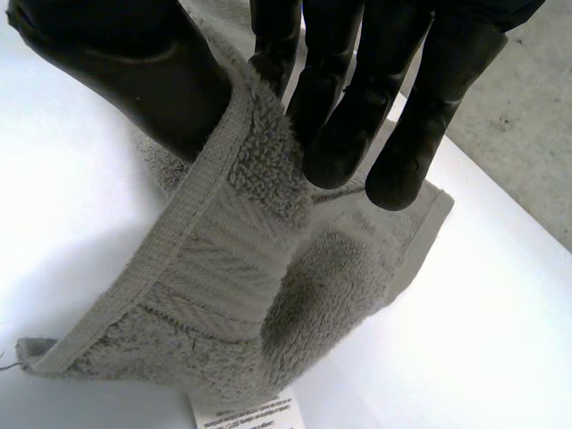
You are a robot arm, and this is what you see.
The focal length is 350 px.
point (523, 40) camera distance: 52.2 cm
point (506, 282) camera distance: 38.6 cm
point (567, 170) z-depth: 52.8 cm
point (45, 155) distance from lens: 25.3 cm
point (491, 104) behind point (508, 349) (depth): 24.7 cm
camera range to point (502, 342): 32.2 cm
